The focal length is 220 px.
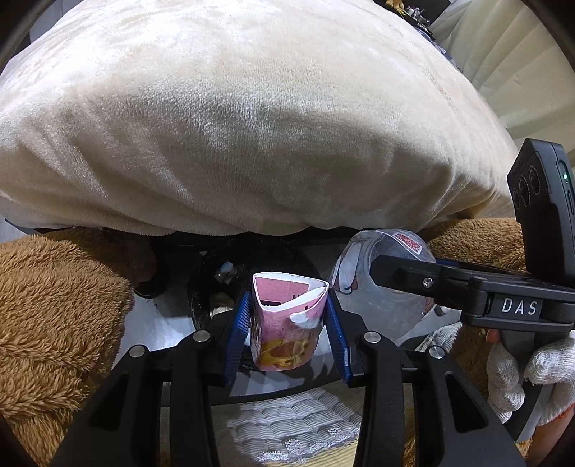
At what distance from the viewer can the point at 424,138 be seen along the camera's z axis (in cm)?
13.3

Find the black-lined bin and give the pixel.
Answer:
(212,266)

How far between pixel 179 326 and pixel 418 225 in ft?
1.658

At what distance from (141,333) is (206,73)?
0.533 m

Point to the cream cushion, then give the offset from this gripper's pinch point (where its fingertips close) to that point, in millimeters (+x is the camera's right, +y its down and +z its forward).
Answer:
(252, 126), offset (-18, -91, -33)

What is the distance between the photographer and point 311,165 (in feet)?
0.430

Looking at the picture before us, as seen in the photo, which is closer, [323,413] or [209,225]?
[209,225]

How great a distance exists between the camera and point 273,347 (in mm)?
105

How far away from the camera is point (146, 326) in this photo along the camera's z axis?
0.410m

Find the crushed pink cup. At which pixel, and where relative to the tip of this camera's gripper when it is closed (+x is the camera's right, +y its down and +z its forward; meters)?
[288,323], offset (0.000, 0.003, -0.035)

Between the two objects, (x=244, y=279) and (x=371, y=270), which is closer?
(x=371, y=270)

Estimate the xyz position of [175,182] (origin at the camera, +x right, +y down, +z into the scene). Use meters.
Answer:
(-0.067, -0.034, 0.116)

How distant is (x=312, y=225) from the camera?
0.240m

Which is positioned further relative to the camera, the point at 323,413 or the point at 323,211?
the point at 323,413

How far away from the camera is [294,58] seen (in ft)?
0.300

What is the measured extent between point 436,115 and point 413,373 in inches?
7.85

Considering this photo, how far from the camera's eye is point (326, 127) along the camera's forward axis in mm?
109

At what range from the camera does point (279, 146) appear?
112mm

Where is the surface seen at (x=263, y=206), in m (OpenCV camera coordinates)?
(-0.019, -0.026, 0.167)

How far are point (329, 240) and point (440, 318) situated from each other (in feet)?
1.823
